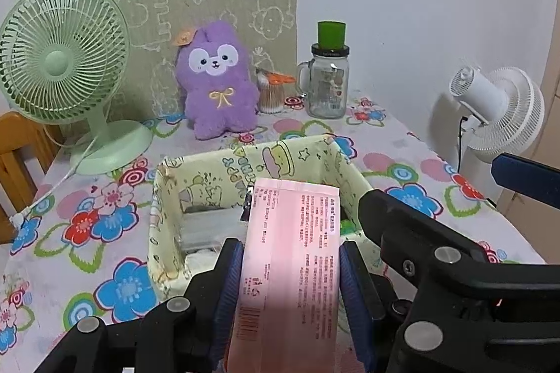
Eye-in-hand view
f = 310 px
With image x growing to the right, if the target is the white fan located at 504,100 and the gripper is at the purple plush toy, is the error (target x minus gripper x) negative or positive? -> positive
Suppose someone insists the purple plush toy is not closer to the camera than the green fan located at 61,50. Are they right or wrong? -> right
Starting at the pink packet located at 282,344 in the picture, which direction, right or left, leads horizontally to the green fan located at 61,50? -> left
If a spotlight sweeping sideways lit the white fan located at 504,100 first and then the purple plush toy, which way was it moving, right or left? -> left
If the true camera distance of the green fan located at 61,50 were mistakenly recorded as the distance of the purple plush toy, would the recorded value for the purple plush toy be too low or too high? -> too low
